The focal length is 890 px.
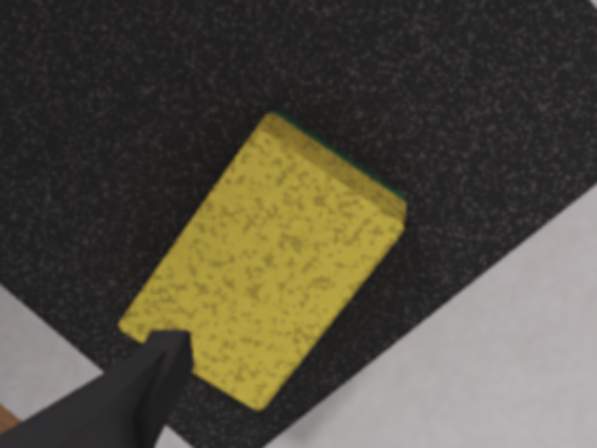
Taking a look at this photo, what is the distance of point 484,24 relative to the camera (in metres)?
0.363

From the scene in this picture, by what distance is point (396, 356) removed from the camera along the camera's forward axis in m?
0.436

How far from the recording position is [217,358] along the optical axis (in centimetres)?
41.1

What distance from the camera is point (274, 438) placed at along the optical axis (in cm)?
46.5

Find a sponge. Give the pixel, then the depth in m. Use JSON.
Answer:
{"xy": [270, 259], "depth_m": 0.387}
